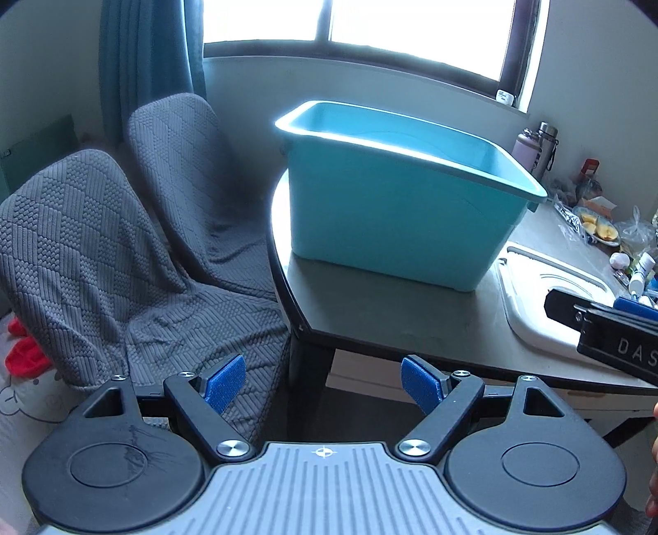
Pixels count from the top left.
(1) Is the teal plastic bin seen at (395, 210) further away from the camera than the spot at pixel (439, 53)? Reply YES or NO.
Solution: NO
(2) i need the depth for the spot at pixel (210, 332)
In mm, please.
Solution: 680
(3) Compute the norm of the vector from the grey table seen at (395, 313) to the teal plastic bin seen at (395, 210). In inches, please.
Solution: 5
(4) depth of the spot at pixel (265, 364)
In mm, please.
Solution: 641
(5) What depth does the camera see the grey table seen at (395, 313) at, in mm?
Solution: 367
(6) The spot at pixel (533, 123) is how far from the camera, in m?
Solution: 0.78
